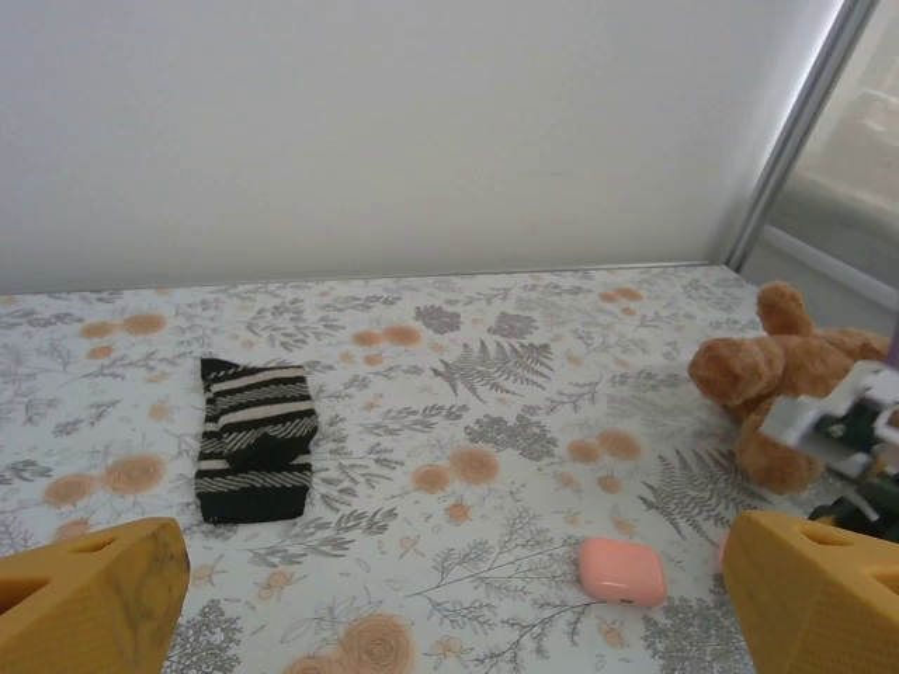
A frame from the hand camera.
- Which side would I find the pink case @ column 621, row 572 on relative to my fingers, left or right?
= right
